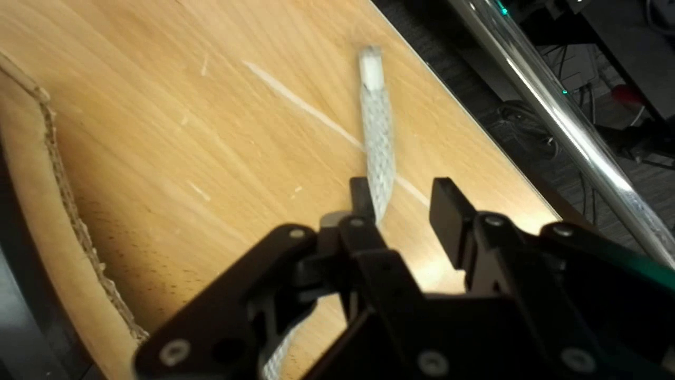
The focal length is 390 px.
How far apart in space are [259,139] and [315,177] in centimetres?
4.1

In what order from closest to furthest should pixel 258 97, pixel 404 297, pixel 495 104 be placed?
pixel 404 297
pixel 258 97
pixel 495 104

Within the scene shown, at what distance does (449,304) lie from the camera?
9.0cm

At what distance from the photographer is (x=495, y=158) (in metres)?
0.25

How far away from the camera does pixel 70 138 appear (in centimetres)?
22.4

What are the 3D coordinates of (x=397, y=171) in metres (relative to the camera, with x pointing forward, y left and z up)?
(0.249, -0.038, 0.013)

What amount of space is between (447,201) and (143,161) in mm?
181

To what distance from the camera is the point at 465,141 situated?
249 millimetres

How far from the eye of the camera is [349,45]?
21.8 cm

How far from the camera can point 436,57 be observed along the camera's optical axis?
906 mm

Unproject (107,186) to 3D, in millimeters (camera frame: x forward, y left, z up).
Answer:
(235, 140, 3)

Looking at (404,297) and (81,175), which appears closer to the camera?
(404,297)

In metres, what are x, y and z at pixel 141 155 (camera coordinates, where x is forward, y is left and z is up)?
(0.231, 0.118, 0.021)

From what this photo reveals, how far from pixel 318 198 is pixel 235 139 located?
0.06m

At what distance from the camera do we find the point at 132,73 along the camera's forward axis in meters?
0.22

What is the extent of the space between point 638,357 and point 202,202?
222mm

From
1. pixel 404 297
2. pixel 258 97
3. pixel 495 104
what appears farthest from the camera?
pixel 495 104

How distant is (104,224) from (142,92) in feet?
0.29

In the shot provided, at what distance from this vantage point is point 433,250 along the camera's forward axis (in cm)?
26.5

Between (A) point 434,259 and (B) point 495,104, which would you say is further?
(B) point 495,104

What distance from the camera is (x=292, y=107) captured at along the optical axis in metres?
0.23

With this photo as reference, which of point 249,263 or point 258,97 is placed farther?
point 258,97

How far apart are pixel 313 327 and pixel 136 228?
0.453 feet
